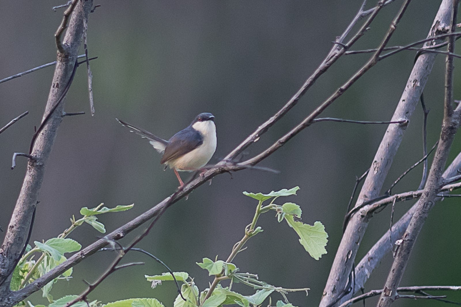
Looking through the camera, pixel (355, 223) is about 0.70 metres away.
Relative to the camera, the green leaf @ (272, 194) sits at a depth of 0.61 metres.
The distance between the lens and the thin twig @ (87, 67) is 0.59 metres.
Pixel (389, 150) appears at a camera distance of 0.71 metres.
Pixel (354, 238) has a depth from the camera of 0.70 metres.
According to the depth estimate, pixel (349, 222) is 0.71 metres from the camera.
